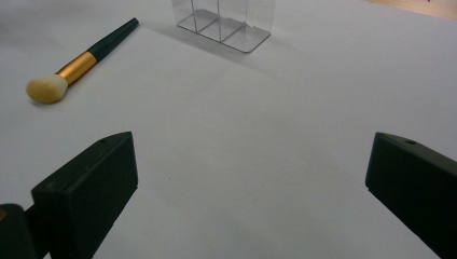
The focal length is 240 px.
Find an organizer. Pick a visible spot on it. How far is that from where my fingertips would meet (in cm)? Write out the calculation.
Where the fingertips would meet: pixel (246, 143), depth ≈ 11.2 cm
Organizer: pixel (226, 26), depth ≈ 27.6 cm
Forward = object depth - fingertip depth = 27.6 - 11.2 = 16.4 cm
Right of the fingertips ≈ -1.0 cm
Down from the fingertips ≈ -12.8 cm
Total distance = √(forward² + right² + down²) = √(16.4² + (-1.0)² + (-12.8)²) = 20.8 cm
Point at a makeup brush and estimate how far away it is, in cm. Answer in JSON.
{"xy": [78, 64], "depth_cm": 26.6}
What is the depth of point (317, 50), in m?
0.289
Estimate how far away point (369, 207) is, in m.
0.173
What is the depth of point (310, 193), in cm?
18.0
